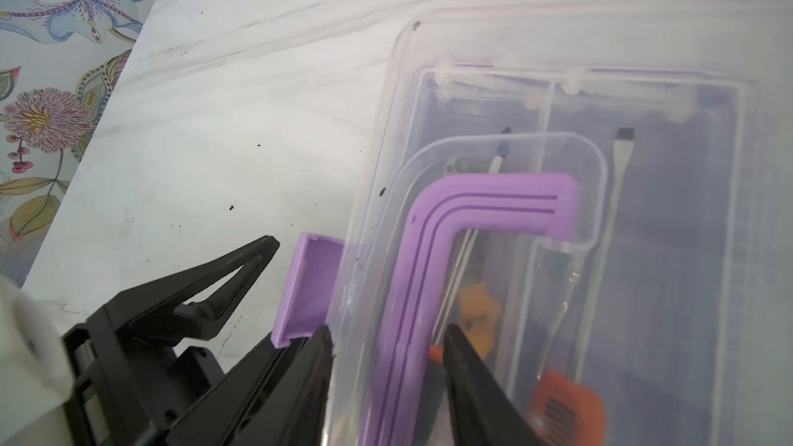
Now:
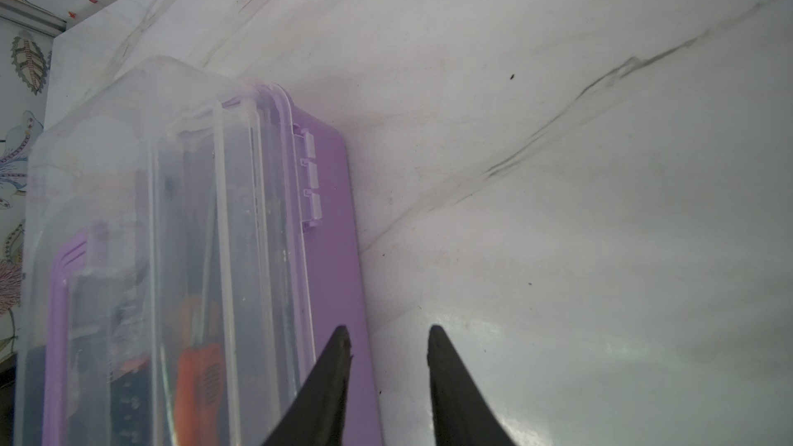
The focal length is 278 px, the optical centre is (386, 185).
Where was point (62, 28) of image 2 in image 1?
out of view
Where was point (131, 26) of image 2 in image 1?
out of view
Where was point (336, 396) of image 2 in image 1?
on the gripper
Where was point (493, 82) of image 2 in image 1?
out of view
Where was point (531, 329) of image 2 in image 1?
out of view
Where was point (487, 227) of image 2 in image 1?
out of view
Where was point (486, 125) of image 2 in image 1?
out of view
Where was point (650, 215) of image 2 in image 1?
out of view
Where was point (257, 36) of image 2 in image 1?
out of view
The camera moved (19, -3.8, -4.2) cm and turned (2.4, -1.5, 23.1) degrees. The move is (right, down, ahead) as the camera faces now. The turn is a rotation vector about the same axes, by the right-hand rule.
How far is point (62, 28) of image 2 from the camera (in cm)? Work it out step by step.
Same point in image 1: out of view, so can't triangulate
Estimated depth: about 52.9 cm
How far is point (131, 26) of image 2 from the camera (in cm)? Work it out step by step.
Same point in image 1: out of view, so can't triangulate
Estimated depth: about 38.8 cm
